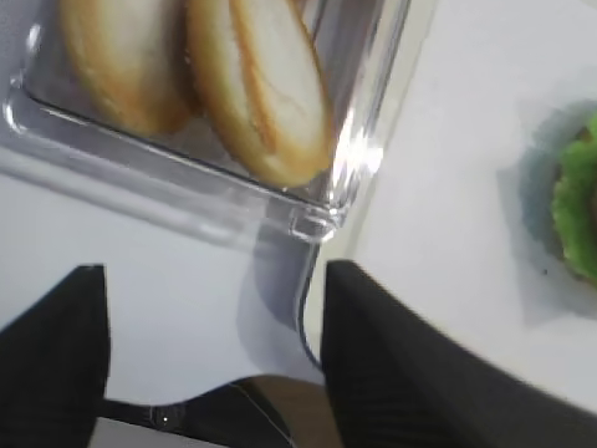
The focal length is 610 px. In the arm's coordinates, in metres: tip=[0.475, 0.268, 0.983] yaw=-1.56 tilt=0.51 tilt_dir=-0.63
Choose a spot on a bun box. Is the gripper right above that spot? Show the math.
Bun box: pixel (333, 212)
Where the gripper would land: (99, 263)
Gap right in the image ≈ 0.084 m
Gap up in the image ≈ 0.021 m
Image right, in the arm's axes = (cos(yaw), sin(yaw)) = (cos(-1.56), sin(-1.56)) = (0.011, -1.000)
Image up, in the arm's axes = (-sin(yaw), cos(yaw)) = (1.000, 0.011)
Move = gap right × image right + gap up × image up = 0.084 × (0.011, -1.000) + 0.021 × (1.000, 0.011) = (0.022, -0.084) m
New position = tip + move = (0.475, 0.268) + (0.022, -0.084) = (0.497, 0.184) m
Distance to move = √(0.022² + (-0.084)²) = 0.087 m
Lined up (within 0.02 m)? 0.087 ≥ 0.02, so no
